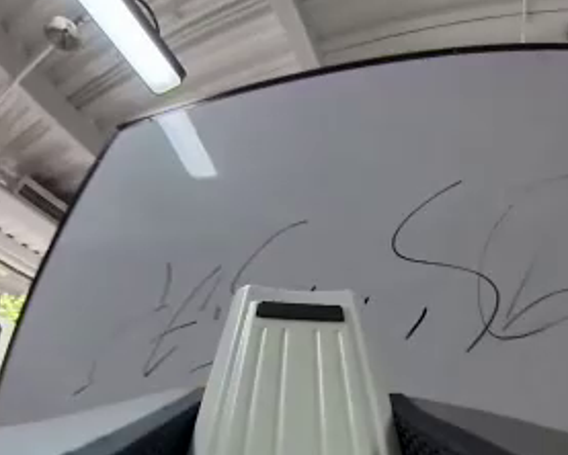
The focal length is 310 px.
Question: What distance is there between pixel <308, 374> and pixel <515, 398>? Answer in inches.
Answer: approximately 7.0in

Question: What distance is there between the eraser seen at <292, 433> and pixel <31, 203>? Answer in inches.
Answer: approximately 127.2in

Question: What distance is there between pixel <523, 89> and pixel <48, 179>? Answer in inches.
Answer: approximately 135.4in

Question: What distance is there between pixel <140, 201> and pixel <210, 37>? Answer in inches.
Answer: approximately 60.7in

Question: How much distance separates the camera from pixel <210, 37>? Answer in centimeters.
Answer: approximately 155.0cm

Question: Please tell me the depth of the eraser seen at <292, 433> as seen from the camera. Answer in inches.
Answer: approximately 2.8in

